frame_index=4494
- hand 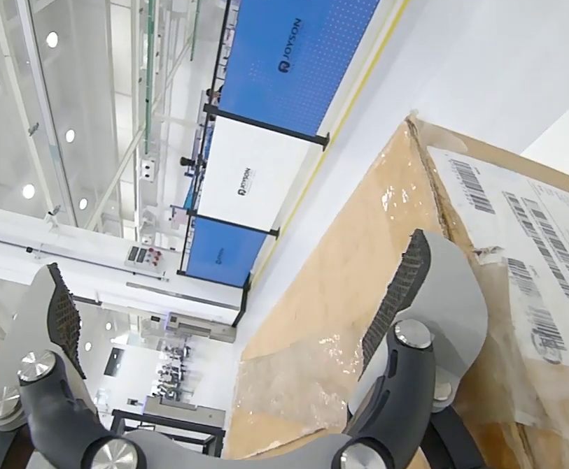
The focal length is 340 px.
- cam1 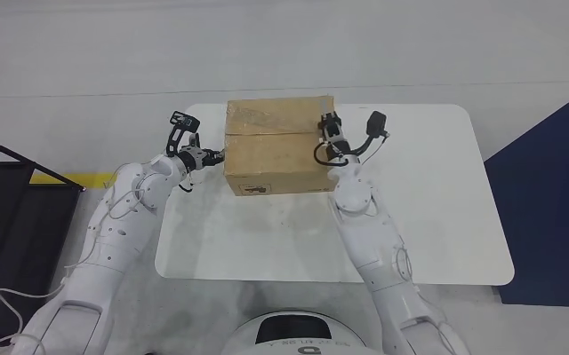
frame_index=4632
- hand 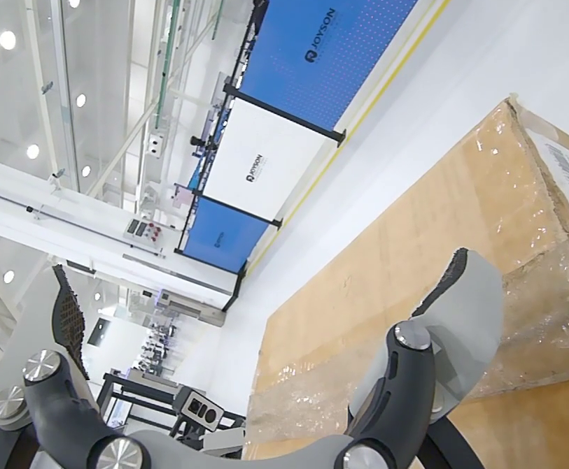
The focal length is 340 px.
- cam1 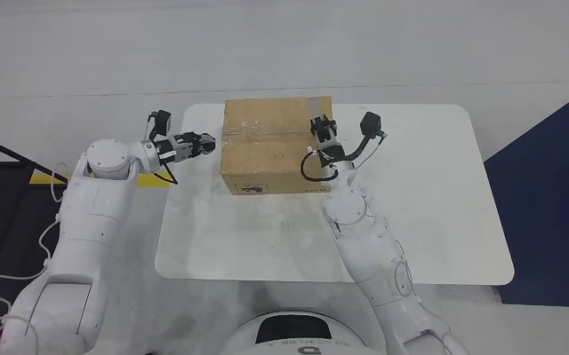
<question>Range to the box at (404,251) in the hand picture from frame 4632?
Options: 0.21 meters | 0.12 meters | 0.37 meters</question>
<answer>0.21 meters</answer>
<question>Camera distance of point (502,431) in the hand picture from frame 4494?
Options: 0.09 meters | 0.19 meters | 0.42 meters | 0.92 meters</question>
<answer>0.09 meters</answer>
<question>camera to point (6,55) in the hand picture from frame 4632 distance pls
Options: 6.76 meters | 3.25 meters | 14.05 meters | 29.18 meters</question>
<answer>3.25 meters</answer>
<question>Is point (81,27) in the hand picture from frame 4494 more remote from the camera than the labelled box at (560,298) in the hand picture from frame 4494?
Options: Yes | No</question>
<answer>Yes</answer>
